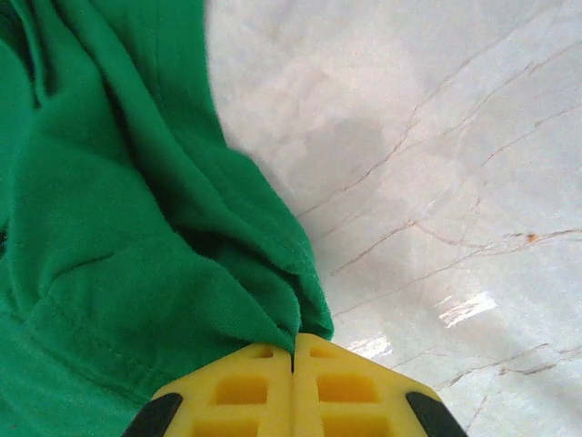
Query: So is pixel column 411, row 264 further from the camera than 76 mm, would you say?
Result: yes
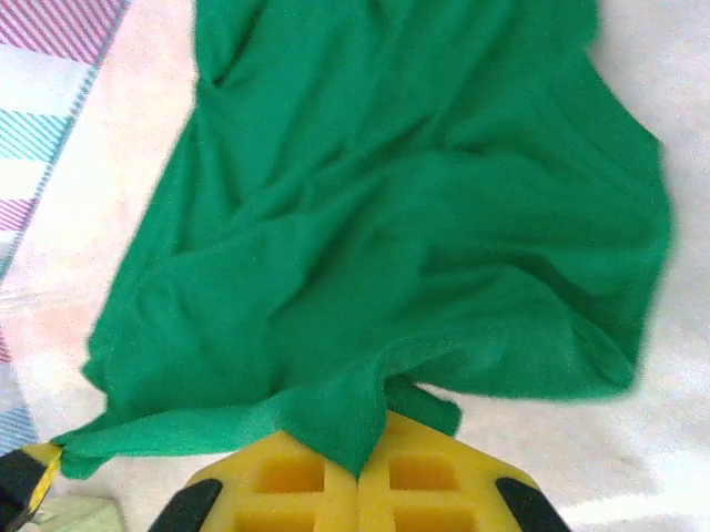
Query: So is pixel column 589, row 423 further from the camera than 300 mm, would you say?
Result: no
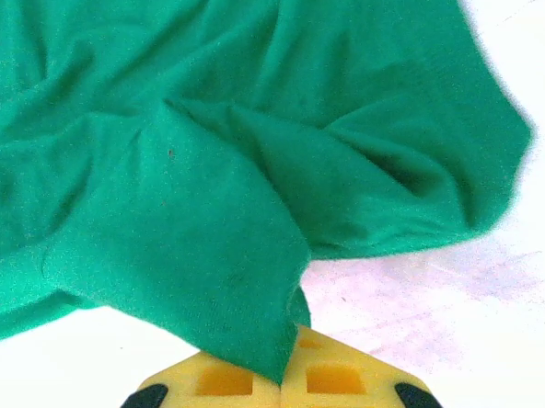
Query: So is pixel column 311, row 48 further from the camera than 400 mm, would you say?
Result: no
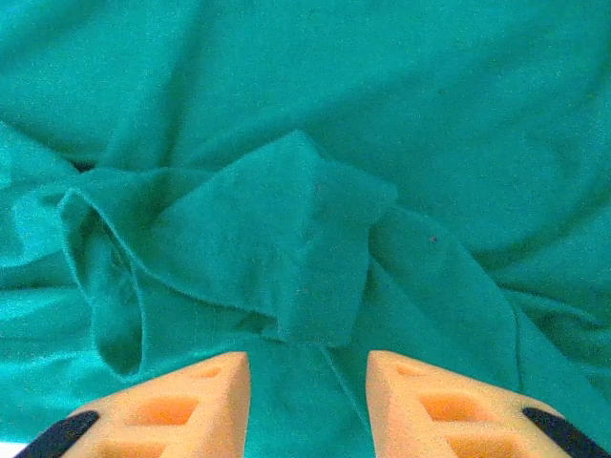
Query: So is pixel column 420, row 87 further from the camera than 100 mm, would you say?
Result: yes
